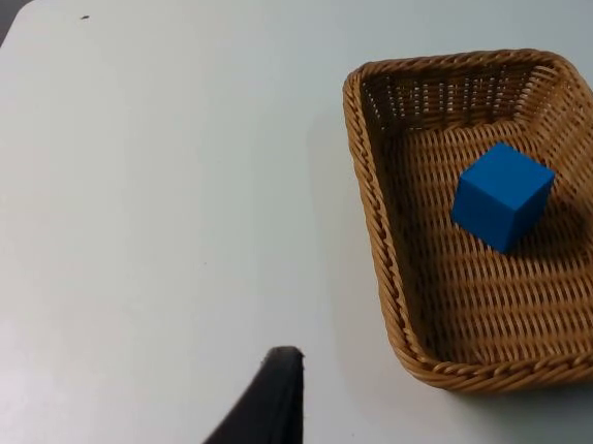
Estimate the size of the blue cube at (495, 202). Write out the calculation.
True span: about 7.1 cm
Endpoints: (475, 237), (525, 154)
Apparent span = sqrt((525 - 475)^2 + (237 - 154)^2) = 97 px
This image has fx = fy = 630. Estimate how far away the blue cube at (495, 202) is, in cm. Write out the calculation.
Depth = focal length * true span / apparent span = 630 * 7.1 / 97 = 46.1 cm
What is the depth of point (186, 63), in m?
0.657
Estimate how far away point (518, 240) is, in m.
0.481
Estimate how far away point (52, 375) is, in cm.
43.2
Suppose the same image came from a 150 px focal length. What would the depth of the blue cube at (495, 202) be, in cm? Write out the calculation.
Depth = focal length * true span / apparent span = 150 * 7.1 / 97 = 11.0 cm
